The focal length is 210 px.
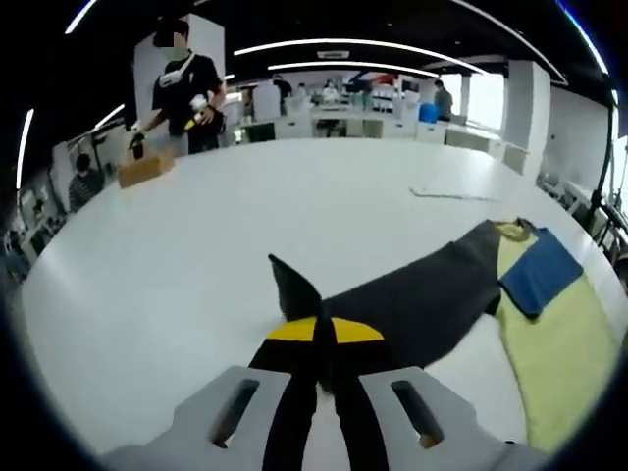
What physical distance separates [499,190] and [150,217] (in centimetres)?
96.4

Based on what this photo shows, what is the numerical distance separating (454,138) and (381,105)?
2.41 meters

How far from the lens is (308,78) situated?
4905 mm

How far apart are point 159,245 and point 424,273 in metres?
0.43

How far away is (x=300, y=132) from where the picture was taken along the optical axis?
6.676ft

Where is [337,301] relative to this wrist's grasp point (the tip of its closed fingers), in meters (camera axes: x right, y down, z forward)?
(0.017, 0.022, 0.084)

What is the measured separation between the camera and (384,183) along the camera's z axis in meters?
0.46

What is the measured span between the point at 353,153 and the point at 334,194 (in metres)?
0.33

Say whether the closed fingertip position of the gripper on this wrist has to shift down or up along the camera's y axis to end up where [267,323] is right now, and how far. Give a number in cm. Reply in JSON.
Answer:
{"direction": "down", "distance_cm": 4.2}

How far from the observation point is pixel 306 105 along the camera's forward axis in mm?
1983

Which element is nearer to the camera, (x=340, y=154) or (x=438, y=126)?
(x=340, y=154)

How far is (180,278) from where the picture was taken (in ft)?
0.78

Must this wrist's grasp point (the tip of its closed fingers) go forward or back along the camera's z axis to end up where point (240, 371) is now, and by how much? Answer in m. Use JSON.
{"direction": "back", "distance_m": 0.068}

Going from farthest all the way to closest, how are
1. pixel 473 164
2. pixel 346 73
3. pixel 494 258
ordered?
1. pixel 346 73
2. pixel 473 164
3. pixel 494 258

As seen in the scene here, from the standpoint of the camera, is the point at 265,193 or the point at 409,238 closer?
the point at 409,238

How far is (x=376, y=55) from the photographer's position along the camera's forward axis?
429.4 centimetres

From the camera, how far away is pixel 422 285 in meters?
0.21

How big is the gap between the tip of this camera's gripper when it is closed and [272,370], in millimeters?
66

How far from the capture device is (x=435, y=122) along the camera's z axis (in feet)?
6.78

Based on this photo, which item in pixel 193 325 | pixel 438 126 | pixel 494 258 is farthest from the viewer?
pixel 438 126

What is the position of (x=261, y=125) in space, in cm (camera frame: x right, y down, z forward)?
(-69.3, -120.1, 207.2)

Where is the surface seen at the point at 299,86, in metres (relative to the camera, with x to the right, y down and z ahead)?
(-0.668, -4.185, 4.974)

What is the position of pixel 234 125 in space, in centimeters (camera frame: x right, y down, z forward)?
(-99.9, -119.6, 197.9)

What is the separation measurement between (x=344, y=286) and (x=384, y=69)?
6.84 meters

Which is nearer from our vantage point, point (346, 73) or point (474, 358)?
point (474, 358)

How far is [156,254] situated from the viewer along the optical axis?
10.83 inches

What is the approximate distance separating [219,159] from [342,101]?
5.56m
